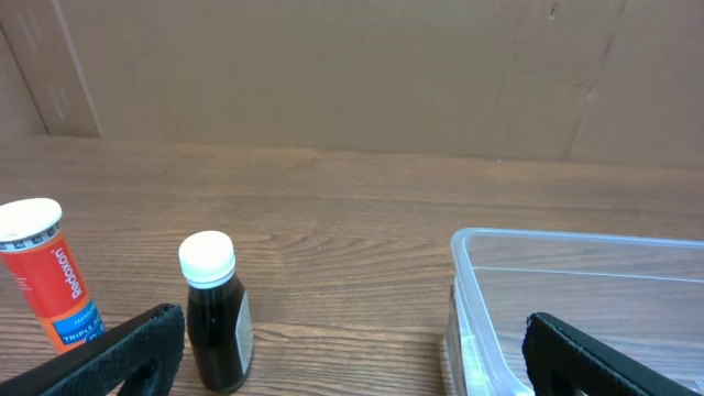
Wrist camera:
> Under 5 inches from my fingertips to the white cap at (30, 220)?
no
